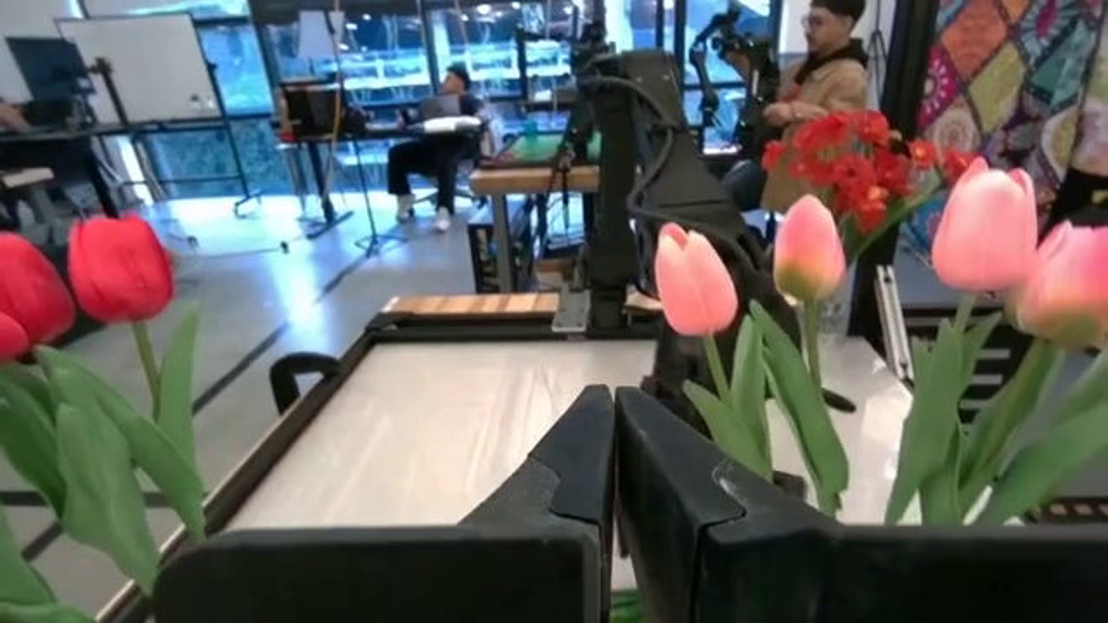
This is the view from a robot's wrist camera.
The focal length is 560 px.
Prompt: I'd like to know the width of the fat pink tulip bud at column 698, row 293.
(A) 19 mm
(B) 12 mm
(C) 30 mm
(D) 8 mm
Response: (C) 30 mm

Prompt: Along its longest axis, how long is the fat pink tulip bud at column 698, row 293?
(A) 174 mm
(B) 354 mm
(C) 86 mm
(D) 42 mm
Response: (D) 42 mm

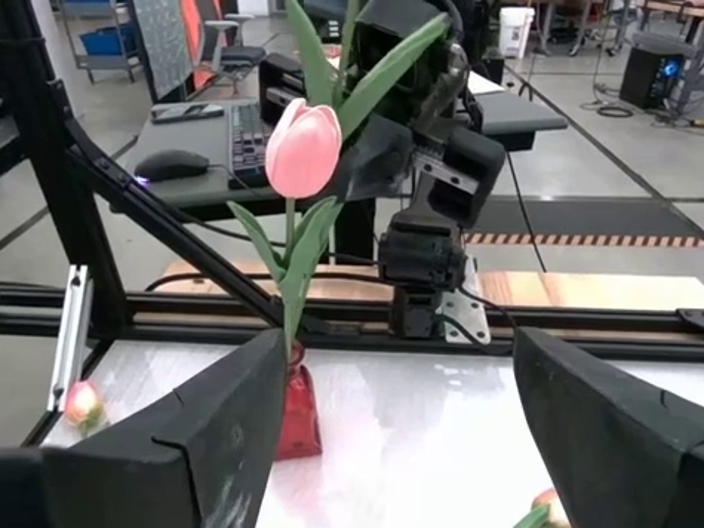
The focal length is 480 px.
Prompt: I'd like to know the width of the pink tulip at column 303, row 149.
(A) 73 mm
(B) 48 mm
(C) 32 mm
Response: (C) 32 mm

